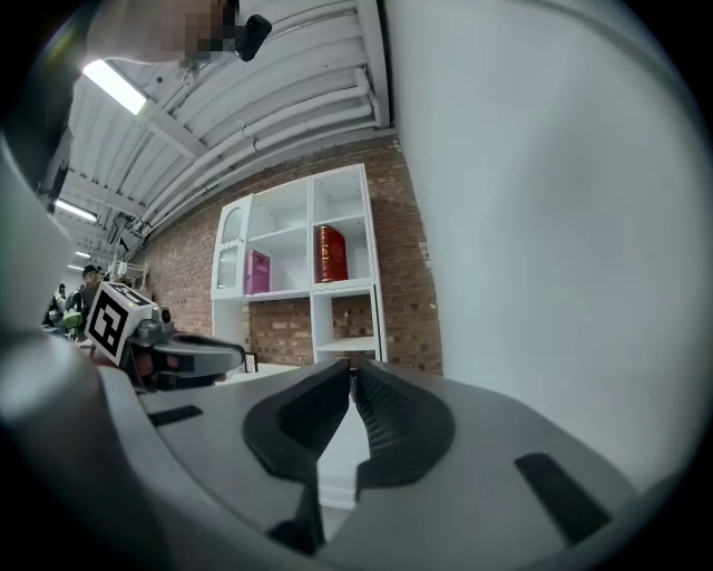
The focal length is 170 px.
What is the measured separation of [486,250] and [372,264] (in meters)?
0.417

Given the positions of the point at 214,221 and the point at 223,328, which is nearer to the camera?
the point at 223,328

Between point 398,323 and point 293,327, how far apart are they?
66.3 centimetres

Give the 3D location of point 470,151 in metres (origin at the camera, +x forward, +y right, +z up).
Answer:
(0.346, 0.319, 0.364)

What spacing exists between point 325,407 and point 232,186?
2108mm

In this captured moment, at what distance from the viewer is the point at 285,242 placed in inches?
36.75

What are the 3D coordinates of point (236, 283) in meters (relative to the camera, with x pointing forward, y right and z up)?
(0.804, -0.651, -0.013)

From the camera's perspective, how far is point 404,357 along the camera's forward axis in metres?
0.894

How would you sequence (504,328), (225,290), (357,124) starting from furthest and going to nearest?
(357,124) → (225,290) → (504,328)

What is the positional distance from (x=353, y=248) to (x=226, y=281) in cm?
77.0

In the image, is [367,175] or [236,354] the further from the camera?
[367,175]

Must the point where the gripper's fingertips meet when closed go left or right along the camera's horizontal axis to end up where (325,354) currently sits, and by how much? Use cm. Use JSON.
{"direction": "left", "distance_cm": 13.7}

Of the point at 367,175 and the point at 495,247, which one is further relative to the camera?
the point at 367,175

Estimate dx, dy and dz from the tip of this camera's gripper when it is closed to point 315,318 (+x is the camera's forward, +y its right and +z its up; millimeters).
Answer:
(614, -172, -109)

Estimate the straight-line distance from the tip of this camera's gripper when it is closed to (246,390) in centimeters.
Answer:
6.5

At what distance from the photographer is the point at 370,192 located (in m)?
1.075

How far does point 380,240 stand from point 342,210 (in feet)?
1.008

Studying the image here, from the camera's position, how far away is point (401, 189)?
1.036 meters

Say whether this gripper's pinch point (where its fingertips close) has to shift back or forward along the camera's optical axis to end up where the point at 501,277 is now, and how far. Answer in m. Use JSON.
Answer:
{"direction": "forward", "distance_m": 0.236}

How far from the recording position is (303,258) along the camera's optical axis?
103.4 centimetres

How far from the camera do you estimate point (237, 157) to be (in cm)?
108.7

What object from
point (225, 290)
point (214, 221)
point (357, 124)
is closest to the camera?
point (225, 290)

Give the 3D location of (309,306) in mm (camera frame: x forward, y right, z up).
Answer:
(1046, -302, -157)

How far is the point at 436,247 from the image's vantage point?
31.99 inches

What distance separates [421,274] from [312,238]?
633 millimetres

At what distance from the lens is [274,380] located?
68mm

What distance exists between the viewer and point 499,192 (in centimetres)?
29.2
